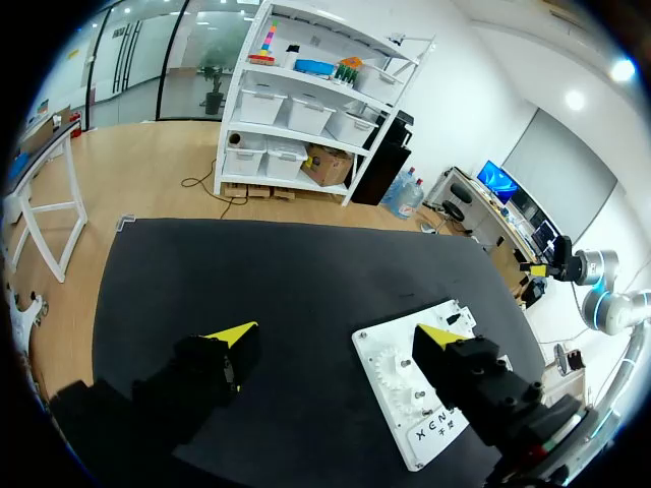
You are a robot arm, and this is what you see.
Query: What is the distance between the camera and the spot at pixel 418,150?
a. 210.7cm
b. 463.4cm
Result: a.
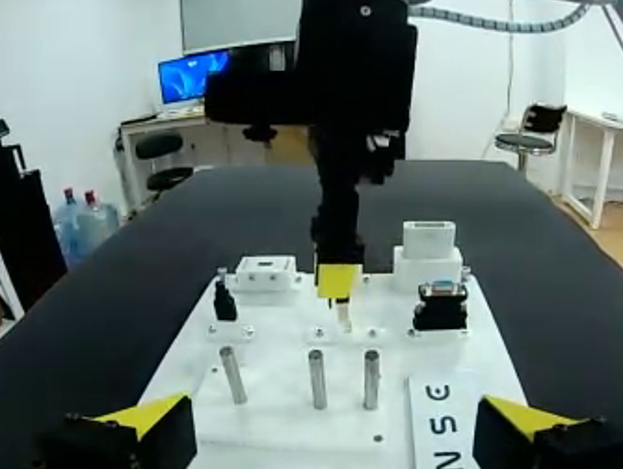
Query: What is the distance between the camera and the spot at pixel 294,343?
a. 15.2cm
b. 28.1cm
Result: b.
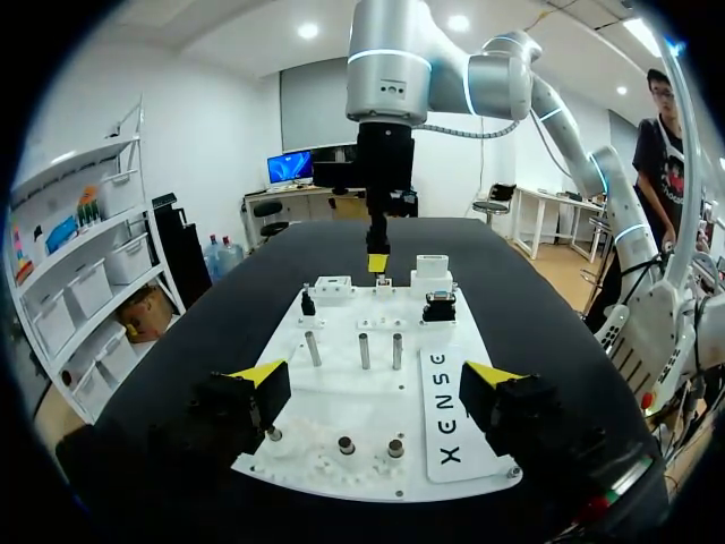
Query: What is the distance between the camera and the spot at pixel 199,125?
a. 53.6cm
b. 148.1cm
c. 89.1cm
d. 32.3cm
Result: b.
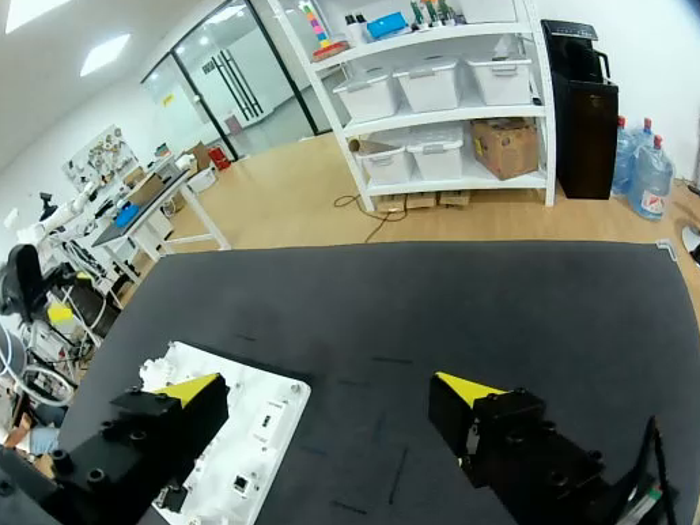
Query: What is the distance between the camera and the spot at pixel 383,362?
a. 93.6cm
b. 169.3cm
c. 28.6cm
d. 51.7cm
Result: c.
